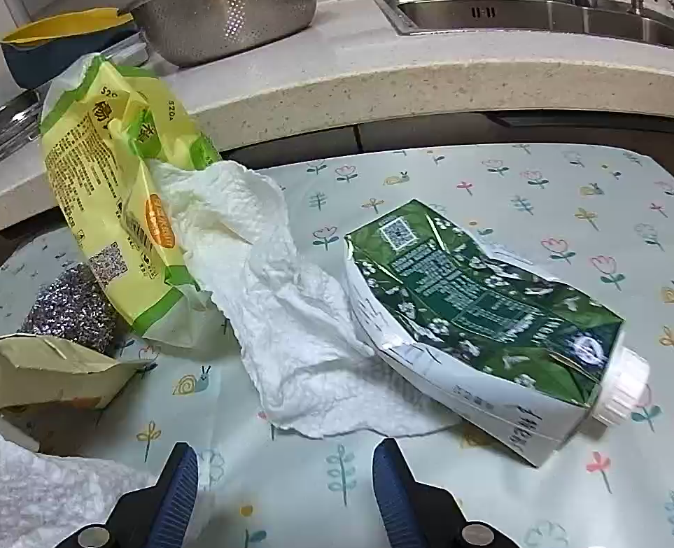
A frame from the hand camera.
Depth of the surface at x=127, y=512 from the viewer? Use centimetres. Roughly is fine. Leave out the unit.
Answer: 7
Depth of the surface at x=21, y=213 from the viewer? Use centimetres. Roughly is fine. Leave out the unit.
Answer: 37
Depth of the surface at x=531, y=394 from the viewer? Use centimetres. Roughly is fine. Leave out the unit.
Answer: 12
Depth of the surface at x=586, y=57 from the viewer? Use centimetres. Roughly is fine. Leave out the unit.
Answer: 28
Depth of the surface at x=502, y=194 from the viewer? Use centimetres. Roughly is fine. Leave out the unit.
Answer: 26
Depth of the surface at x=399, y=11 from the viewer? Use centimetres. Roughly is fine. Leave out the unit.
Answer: 57
